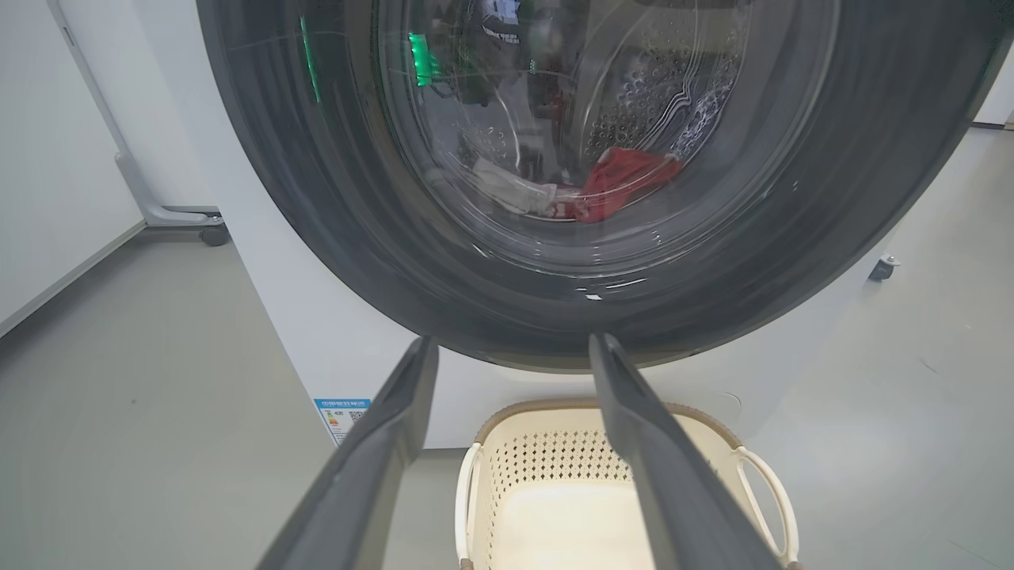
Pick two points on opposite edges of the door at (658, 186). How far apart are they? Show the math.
Physical size: about 41.9 cm
Edge pixels: (264, 186), (927, 186)
Size in the image = 927 - 264 = 663 px
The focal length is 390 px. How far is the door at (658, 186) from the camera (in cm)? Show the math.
Distance from the camera = focal length * physical size / size in the image = 390 * 41.9 / 663 = 24.6 cm
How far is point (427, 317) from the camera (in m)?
0.308
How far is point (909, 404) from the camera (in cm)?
57.5
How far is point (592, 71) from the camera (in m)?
0.307
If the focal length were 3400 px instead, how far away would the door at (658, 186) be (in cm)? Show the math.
Distance from the camera = focal length * physical size / size in the image = 3400 * 41.9 / 663 = 214.9 cm
